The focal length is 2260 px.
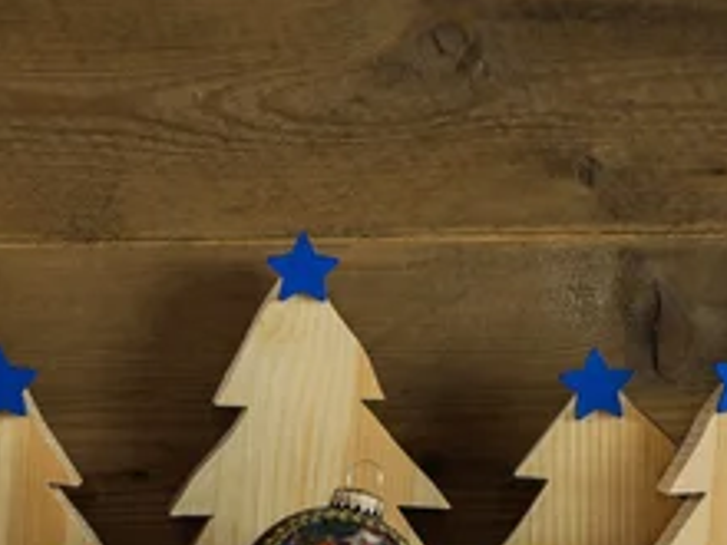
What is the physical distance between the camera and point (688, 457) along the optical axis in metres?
1.40

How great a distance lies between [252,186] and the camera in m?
1.48

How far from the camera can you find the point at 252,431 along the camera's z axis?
1435mm

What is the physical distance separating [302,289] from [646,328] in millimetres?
238

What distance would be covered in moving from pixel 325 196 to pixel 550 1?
20 centimetres

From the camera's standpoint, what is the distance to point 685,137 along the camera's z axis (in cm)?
149

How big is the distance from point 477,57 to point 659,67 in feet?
0.39

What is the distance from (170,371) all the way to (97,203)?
0.40 feet

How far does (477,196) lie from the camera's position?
1.49 m

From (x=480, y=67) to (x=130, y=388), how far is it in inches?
12.3

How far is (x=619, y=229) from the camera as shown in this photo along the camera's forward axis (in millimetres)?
1497

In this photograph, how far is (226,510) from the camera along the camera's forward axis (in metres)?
1.44

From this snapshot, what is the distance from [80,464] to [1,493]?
0.10 meters

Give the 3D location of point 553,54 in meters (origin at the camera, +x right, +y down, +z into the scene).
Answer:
(0.12, -0.14, 1.48)

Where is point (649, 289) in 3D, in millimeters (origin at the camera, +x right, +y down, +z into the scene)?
(189, 11, 1500)

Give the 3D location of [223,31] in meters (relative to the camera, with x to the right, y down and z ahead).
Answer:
(-0.09, -0.16, 1.47)

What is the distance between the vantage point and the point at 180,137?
1478mm

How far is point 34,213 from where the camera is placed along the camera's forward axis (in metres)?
1.48
